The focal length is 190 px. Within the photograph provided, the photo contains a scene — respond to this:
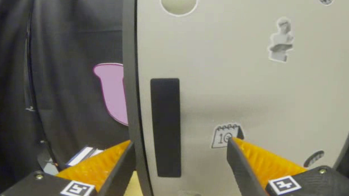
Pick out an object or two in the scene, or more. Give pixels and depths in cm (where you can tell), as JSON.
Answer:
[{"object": "bust sticker", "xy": [281, 40], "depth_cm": 17.8}, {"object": "pale ball sticker", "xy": [179, 0], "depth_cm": 17.0}, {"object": "calendar sticker", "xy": [226, 135]}]

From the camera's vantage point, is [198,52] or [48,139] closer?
[198,52]

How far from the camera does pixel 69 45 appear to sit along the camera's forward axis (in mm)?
622

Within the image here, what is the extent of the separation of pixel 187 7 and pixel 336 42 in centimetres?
21.7

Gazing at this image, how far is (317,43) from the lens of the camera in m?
0.176

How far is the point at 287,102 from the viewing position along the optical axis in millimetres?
200

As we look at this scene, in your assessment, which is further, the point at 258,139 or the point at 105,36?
the point at 105,36

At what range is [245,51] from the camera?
0.603 ft

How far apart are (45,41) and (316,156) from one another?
95.7 centimetres

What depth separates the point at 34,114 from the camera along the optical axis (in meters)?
0.679

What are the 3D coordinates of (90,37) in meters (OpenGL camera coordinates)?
(-0.321, 0.247, -0.609)

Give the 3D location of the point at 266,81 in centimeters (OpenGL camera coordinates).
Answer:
(10.4, 1.9, -19.3)

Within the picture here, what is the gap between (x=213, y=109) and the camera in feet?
0.673

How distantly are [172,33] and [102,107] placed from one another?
0.579 m

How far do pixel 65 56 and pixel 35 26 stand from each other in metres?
0.256

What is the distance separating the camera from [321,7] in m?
0.161

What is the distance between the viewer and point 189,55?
18.8 cm

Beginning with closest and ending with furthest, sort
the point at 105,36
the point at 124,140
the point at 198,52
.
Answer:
the point at 198,52 < the point at 105,36 < the point at 124,140
